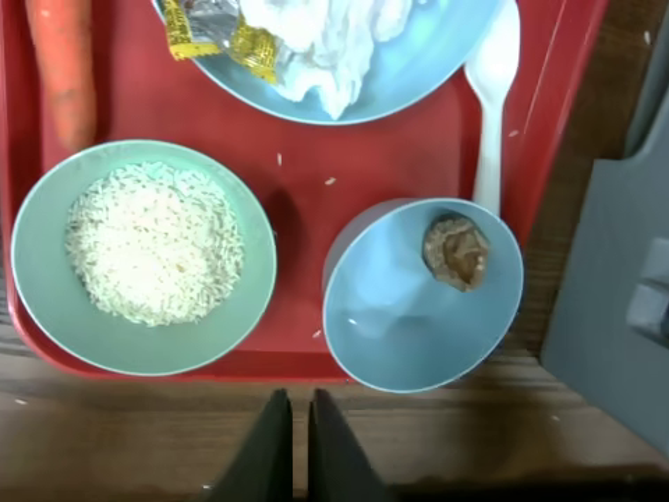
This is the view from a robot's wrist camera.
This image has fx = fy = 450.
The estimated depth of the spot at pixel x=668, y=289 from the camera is 25.8 cm.
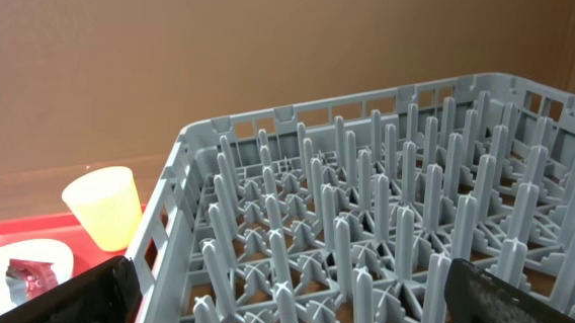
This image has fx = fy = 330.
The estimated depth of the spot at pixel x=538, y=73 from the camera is 60.5 cm.
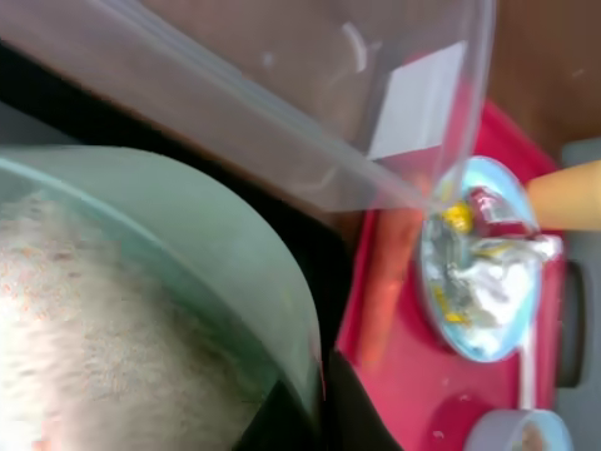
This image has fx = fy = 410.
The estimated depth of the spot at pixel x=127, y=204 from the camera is 6.9 cm.
